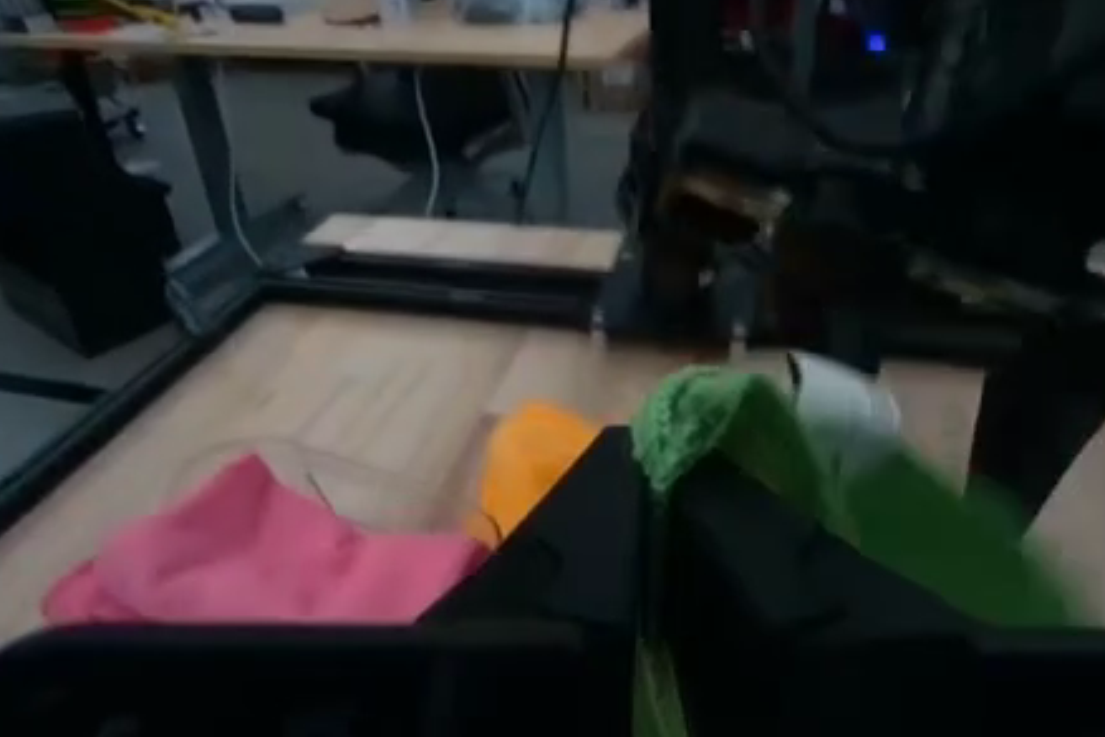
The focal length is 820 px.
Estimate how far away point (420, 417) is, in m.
0.572
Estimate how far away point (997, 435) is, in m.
0.225
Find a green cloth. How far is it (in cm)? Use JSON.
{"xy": [710, 397], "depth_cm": 9.7}
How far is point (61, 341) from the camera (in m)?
2.223
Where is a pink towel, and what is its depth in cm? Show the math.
Position in the image: (251, 554)
Endpoints: (109, 540), (475, 540)
Span in the image = 475 - 109 = 366 px
Actual span: about 14.1 cm
Distance = focal length * actual span / span in the image = 820 * 14.1 / 366 = 31.6 cm
